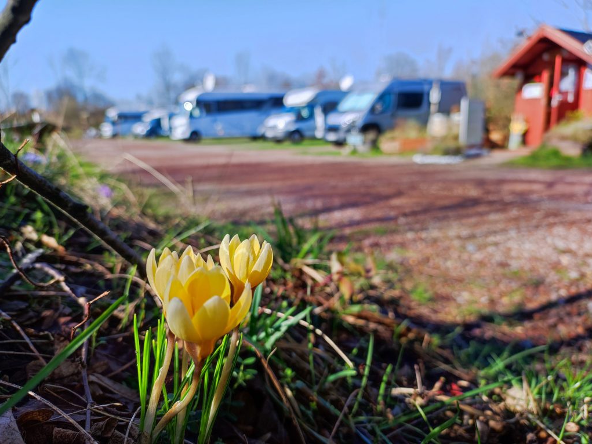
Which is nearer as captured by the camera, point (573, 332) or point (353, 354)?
point (353, 354)

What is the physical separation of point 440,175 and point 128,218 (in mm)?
7953

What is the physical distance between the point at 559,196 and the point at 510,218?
2.10 meters

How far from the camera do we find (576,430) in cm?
125

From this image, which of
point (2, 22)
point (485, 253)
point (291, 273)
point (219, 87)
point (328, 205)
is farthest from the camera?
point (219, 87)

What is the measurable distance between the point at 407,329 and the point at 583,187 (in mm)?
7049

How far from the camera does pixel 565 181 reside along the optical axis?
27.8 ft

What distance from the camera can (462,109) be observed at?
15152mm

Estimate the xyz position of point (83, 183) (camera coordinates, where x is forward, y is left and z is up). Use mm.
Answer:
(3257, 1481, 269)

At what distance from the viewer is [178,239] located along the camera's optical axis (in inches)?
82.2

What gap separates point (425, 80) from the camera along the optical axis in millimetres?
20425

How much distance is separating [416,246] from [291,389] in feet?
10.1

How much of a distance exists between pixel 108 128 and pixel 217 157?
30.6m

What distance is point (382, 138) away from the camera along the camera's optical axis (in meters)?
16.4

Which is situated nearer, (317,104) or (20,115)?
(20,115)

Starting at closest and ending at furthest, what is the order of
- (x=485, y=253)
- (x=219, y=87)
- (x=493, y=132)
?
(x=485, y=253) → (x=493, y=132) → (x=219, y=87)

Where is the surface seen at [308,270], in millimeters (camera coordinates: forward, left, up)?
(2158, -59, -226)

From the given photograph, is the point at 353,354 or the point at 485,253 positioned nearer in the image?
the point at 353,354

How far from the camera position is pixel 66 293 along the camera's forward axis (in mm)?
1431

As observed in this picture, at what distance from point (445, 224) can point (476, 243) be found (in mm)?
804

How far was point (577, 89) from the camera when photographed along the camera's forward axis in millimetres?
15881

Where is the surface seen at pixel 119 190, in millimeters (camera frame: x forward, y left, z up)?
(3698, 1401, 250)

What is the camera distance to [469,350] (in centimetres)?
220
